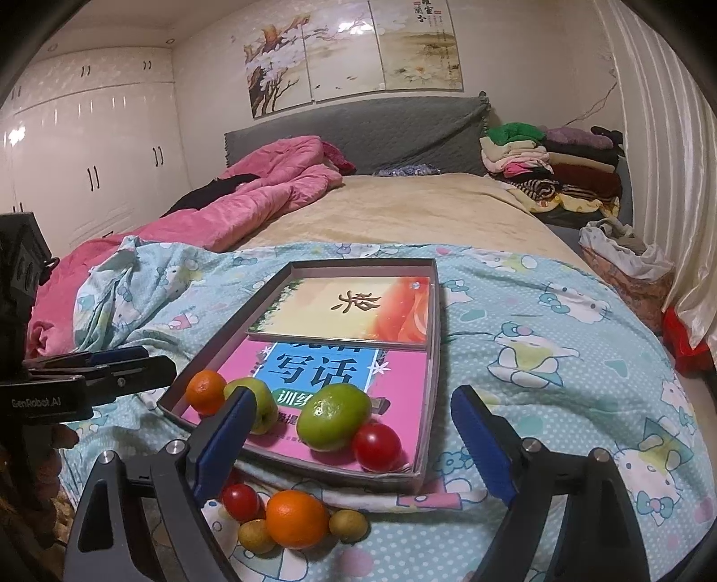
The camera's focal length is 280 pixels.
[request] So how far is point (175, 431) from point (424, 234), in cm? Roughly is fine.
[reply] 55
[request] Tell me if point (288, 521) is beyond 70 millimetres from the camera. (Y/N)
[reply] Y.
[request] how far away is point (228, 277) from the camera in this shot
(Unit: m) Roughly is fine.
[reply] 0.47
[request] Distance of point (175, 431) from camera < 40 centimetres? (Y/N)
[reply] Y.
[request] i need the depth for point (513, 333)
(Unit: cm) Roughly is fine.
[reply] 24
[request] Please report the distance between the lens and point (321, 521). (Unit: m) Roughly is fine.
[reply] 0.13
